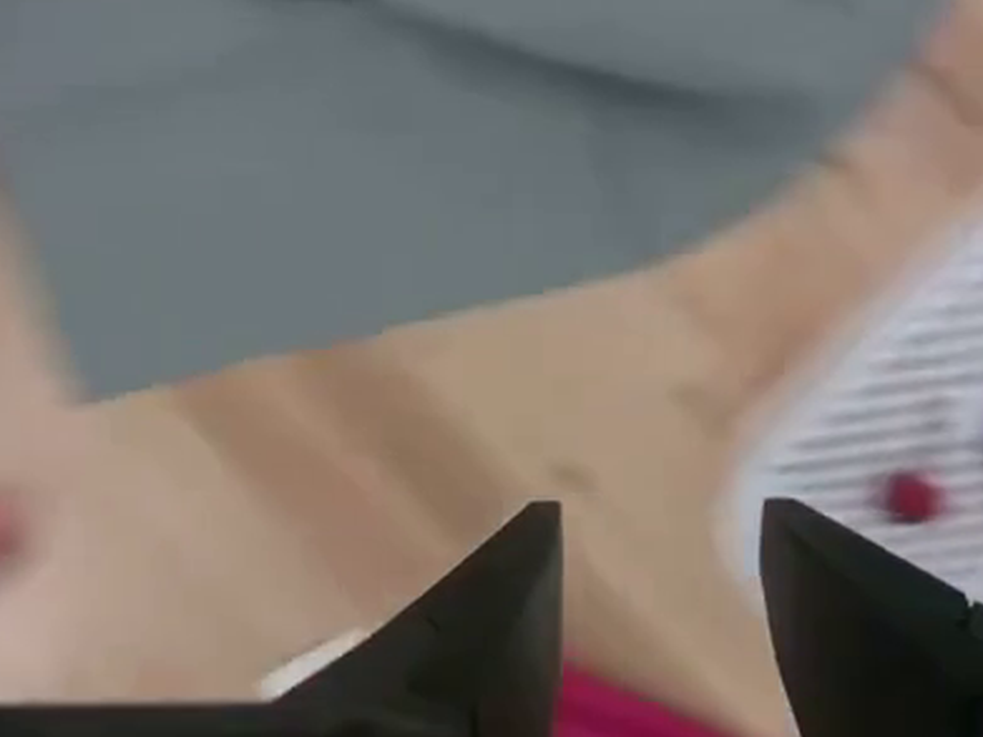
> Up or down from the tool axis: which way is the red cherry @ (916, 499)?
down
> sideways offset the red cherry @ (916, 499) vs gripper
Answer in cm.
right 11.8
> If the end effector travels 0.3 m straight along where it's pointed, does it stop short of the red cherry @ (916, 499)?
no
